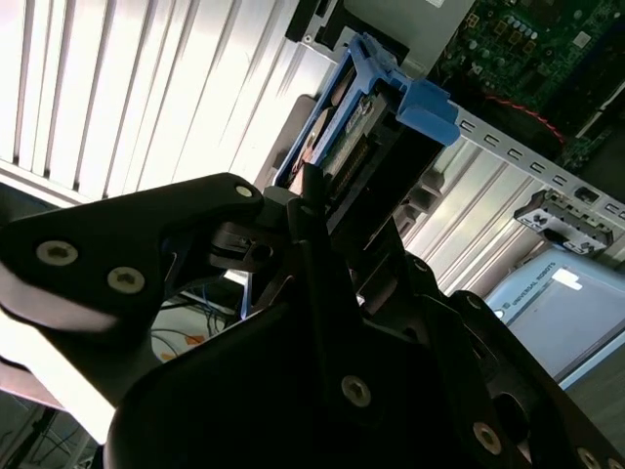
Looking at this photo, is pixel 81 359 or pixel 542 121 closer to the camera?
pixel 81 359

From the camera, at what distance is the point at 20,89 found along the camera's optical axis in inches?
17.85

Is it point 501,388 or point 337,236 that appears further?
point 337,236

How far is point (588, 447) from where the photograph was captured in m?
0.08

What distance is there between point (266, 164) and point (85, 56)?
23.3 cm

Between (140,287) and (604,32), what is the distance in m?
0.48

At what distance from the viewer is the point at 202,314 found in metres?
1.55

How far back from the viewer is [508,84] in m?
0.40

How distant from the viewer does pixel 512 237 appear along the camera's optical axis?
518 millimetres

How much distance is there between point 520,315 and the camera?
54.7cm

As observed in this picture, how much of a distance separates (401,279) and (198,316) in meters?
1.56

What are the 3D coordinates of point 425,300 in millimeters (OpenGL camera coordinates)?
(30, -18, -101)

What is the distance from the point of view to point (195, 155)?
48.5 centimetres

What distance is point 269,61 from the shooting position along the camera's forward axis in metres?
0.42

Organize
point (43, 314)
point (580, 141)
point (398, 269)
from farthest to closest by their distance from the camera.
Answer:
point (580, 141)
point (398, 269)
point (43, 314)

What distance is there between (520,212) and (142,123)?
43.2cm

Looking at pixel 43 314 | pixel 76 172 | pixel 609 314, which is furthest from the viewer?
pixel 609 314

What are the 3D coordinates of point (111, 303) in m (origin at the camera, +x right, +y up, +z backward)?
(-0.034, -0.012, -0.065)

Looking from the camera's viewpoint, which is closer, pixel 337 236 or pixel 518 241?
pixel 337 236

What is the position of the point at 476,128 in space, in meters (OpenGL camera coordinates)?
(0.119, 0.075, -0.277)

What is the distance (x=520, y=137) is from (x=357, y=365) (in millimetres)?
284

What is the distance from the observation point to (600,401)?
1.94 metres

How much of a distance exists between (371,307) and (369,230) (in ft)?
0.09
